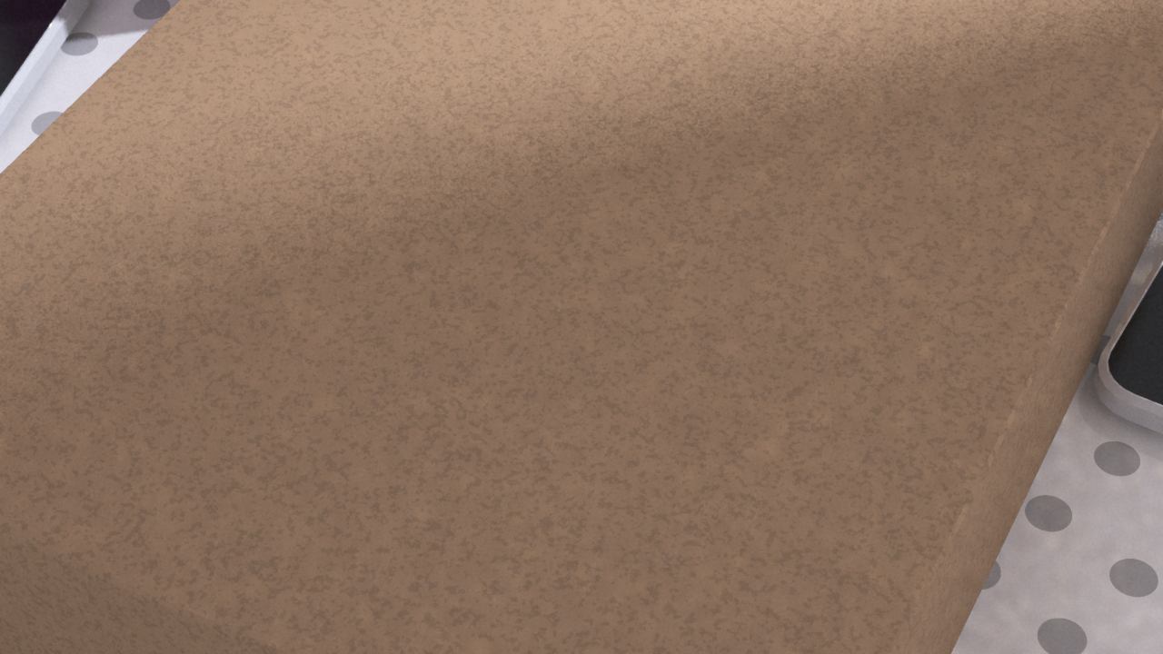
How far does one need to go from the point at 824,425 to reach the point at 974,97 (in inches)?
3.97

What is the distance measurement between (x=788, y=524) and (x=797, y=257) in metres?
0.068

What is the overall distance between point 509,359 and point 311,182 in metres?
0.066

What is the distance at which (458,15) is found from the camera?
0.484 meters

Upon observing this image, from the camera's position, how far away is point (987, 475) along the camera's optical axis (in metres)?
0.394

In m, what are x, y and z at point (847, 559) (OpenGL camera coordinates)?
(0.046, -0.041, -0.378)

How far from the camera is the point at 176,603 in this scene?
372 mm

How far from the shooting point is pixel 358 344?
0.414m

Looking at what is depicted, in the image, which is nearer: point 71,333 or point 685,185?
point 71,333

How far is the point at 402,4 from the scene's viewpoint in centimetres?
48.7

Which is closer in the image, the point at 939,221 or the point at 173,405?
the point at 173,405

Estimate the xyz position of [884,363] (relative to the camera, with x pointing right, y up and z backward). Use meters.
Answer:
(0.057, -0.007, -0.409)

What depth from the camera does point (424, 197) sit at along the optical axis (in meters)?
0.443

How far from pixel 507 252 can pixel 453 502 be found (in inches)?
2.54

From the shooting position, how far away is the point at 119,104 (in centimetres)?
46.4

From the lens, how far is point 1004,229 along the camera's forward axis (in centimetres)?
43.5

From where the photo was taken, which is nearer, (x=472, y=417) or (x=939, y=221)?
(x=472, y=417)

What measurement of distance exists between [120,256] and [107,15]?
0.167 meters

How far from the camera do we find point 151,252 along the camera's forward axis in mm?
432

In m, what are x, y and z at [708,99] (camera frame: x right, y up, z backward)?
(0.027, 0.049, -0.463)

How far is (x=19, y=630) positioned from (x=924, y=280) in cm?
18.7
